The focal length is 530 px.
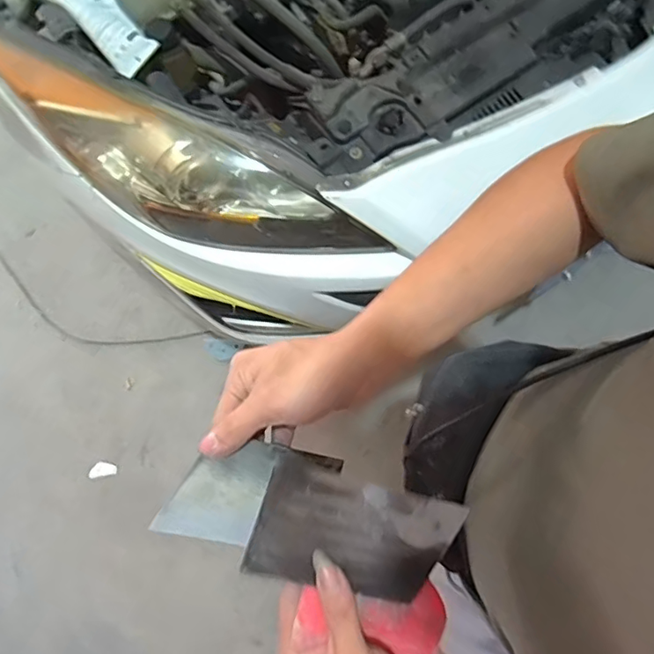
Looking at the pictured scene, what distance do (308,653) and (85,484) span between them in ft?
4.076

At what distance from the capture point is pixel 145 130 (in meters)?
0.772

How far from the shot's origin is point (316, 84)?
2.557ft

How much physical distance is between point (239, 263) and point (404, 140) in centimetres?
32.4

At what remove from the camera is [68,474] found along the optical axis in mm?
1429

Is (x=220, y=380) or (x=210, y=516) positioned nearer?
(x=210, y=516)

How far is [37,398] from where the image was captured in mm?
1483

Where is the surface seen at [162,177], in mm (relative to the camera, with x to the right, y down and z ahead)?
(-245, -225, 803)

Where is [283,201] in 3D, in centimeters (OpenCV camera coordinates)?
(-6.8, -20.2, 85.0)

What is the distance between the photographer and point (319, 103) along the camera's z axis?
765 mm

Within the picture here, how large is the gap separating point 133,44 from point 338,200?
0.376 meters

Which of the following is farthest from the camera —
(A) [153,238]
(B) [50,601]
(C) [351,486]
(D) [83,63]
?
(B) [50,601]

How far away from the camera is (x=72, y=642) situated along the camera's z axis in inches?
51.71

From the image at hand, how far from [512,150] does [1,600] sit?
1.538m

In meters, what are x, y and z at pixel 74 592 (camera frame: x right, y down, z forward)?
(-0.606, 0.639, 1.339)

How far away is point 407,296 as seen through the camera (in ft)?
1.193

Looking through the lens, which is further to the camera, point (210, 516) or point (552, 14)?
point (552, 14)

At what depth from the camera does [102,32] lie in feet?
2.585

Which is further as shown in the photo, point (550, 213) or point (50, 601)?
point (50, 601)

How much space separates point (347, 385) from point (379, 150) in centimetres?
53.9

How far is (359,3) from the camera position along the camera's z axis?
2.808 feet

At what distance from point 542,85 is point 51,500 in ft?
4.791

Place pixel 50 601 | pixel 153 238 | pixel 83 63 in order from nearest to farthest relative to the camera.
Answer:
1. pixel 83 63
2. pixel 153 238
3. pixel 50 601
